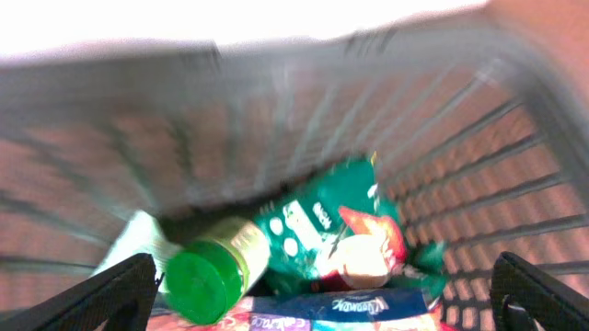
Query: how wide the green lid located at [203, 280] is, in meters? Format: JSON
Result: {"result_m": 0.065}
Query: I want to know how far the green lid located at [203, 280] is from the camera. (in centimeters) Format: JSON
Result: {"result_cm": 24.2}
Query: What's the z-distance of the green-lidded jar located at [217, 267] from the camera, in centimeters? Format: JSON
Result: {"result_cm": 24.1}
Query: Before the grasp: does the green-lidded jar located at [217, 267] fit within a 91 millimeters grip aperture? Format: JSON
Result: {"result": true}
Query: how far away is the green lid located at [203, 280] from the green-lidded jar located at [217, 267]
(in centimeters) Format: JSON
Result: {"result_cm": 1.7}
